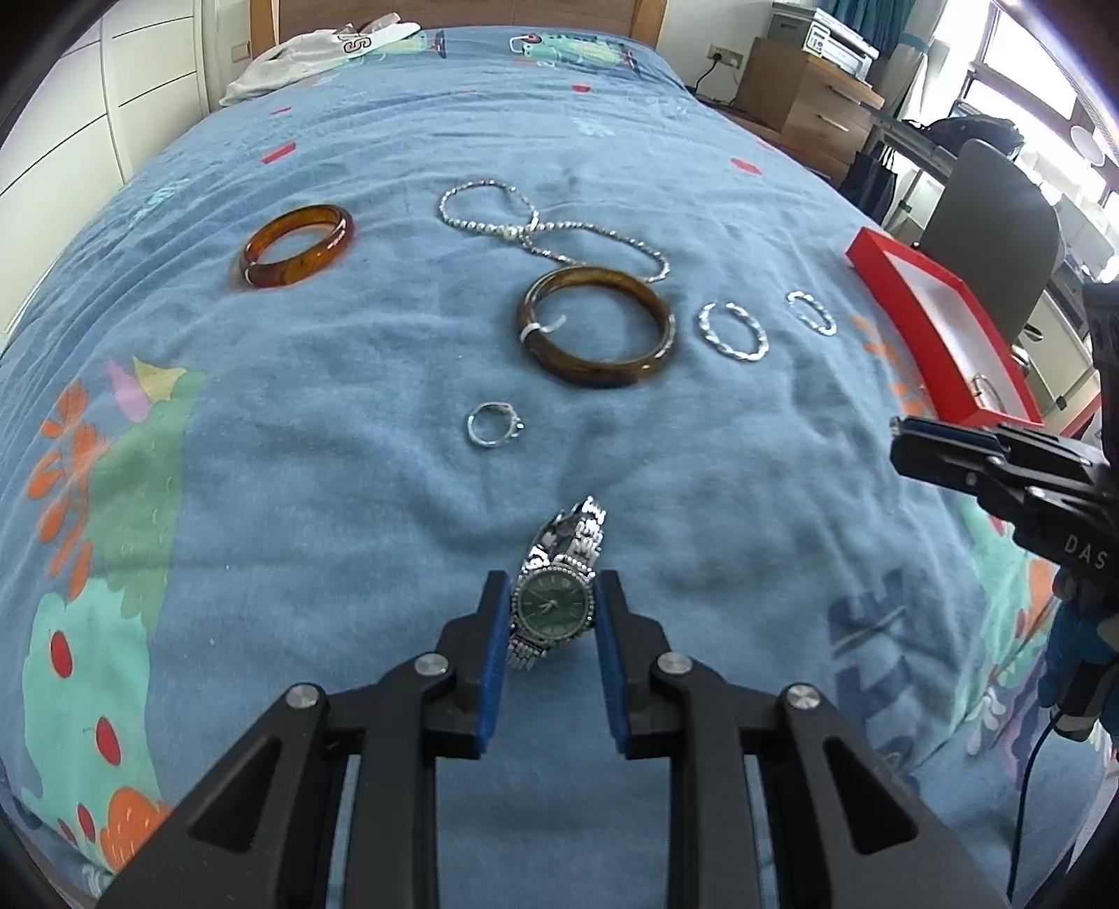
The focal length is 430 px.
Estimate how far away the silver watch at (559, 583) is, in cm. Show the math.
Real size: about 2.0 cm
Edge pixels: (517, 578), (591, 587)
Size in the image = sqrt((591 - 517)^2 + (587 - 578)^2) = 75 px
Distance from the camera = focal length * real size / size in the image = 430 * 2.0 / 75 = 11.5 cm
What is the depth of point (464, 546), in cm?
14.2
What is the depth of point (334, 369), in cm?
16.3
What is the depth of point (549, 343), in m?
0.178
